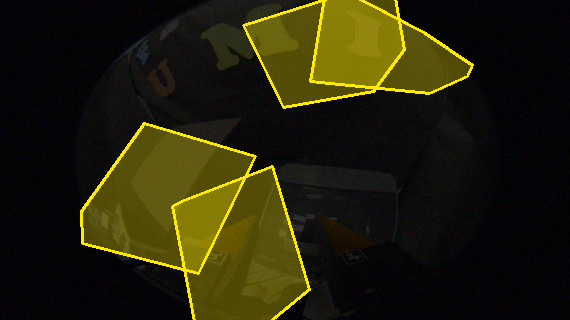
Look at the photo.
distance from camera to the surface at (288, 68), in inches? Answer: 15.5
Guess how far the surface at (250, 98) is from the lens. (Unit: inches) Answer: 21.6
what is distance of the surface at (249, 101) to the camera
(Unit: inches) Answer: 22.2
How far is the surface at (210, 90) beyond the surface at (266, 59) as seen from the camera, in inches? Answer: 5.4
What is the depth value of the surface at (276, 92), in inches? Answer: 19.9
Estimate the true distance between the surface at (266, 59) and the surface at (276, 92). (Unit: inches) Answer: 6.7
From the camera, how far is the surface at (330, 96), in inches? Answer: 19.7
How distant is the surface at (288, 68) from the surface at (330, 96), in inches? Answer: 8.3
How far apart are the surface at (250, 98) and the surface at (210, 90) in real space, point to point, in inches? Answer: 8.2
